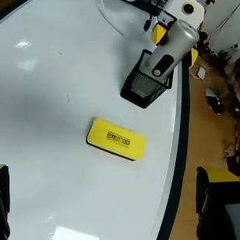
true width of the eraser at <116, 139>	5.3 cm
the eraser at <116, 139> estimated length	11.4 cm
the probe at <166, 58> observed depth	26.2 cm
